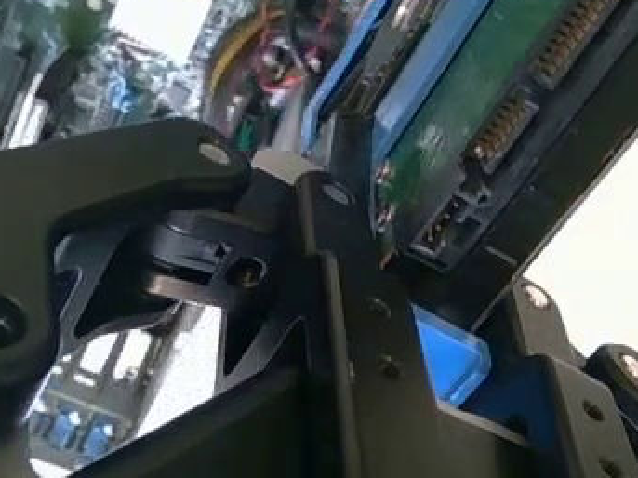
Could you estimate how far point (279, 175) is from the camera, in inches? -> It's about 5.0 in away.
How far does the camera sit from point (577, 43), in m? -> Around 0.103 m.
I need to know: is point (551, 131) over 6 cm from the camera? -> yes
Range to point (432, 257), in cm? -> Close to 11.9 cm.
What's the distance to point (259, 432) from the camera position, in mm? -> Maybe 80 mm.
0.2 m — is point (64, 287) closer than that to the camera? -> yes
